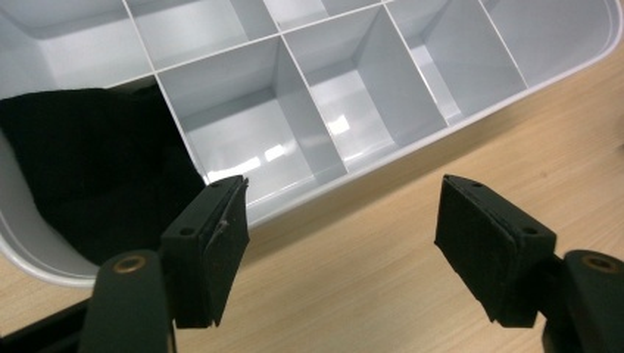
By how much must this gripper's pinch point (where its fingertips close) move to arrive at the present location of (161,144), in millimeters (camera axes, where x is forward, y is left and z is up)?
(33, 79, 22)

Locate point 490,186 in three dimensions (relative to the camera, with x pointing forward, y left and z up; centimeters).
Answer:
(23.5, -13.2, -0.7)

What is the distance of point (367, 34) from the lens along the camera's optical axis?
7.69 inches

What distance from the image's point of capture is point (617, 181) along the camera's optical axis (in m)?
0.26

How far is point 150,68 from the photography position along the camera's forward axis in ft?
0.63

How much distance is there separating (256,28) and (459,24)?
0.13m

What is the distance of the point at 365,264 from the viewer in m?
0.20

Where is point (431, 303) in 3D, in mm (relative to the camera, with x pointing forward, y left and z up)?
(208, -78, -83)

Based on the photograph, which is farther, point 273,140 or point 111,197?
point 273,140

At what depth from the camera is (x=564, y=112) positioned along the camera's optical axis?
26.5cm

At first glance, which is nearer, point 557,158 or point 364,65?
point 364,65

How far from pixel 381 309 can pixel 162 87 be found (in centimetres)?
17.4

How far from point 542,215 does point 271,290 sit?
0.688 feet

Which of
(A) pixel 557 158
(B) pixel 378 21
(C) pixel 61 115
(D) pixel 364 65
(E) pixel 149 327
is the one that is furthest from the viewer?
(A) pixel 557 158

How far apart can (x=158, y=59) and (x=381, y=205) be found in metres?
0.17

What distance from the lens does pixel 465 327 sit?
210mm

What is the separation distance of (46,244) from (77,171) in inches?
1.17

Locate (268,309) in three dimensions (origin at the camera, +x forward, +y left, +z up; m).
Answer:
(0.184, 0.025, -0.077)

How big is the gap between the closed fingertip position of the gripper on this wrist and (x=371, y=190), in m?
0.10

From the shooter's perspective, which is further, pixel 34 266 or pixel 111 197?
pixel 111 197

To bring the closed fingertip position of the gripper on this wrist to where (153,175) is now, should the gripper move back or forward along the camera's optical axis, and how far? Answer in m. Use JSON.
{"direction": "forward", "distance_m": 0.029}

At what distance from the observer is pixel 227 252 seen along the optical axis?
0.268 ft

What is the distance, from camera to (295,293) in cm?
18.9

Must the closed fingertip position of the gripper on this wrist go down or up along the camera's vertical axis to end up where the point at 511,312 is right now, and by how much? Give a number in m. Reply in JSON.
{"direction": "down", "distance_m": 0.023}

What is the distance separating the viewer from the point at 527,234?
6.5cm

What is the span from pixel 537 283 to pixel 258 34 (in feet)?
0.58

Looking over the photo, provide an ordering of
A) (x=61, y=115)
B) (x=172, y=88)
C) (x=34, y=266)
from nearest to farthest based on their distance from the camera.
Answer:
(x=34, y=266)
(x=61, y=115)
(x=172, y=88)
